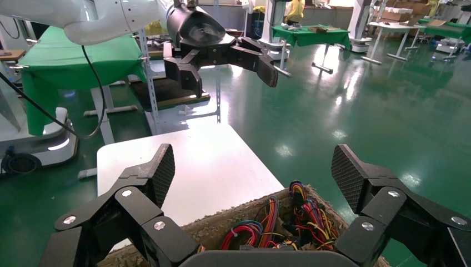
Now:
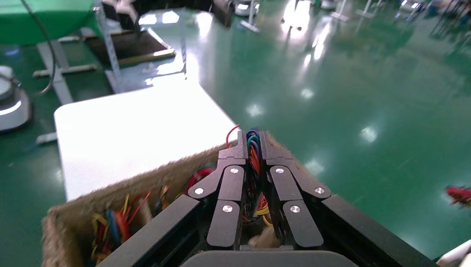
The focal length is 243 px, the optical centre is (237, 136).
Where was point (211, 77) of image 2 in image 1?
[242, 118]
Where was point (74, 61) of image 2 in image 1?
[118, 101]
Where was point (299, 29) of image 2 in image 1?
[330, 72]
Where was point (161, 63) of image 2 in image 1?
[197, 105]
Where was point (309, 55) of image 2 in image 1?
[340, 97]
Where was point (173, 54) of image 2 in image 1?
[208, 96]
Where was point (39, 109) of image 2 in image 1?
[83, 145]
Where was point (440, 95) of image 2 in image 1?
out of view
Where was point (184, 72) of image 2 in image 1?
[217, 114]
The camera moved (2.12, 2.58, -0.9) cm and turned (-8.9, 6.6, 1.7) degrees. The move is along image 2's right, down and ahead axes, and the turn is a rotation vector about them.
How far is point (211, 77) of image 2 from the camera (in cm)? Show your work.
In image 1: (242, 118)
Lens distortion: small
Corrected for the turn = (242, 118) rotated by (8.9, -6.6, -1.7) degrees = (213, 79)
Disparity in x = 213 − 211 = 2 px, too small to triangulate
Depth ≈ 250.8 cm
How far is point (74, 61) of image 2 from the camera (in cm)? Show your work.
In image 1: (118, 101)
Lens distortion: small
Corrected for the turn = (118, 101) rotated by (8.9, -6.6, -1.7) degrees = (74, 62)
Disparity in y = 62 − 61 = 1 px, too small to triangulate
Depth ≈ 243.1 cm
